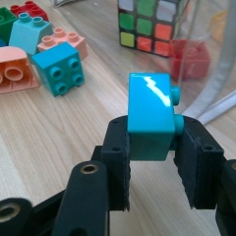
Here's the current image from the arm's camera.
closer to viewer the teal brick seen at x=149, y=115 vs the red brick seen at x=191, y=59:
the teal brick
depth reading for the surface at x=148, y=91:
8.1 cm
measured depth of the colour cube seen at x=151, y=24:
19.3 cm
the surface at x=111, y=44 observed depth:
23.1 cm
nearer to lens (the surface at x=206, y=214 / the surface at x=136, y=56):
the surface at x=206, y=214
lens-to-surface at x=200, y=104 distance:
14.2 cm
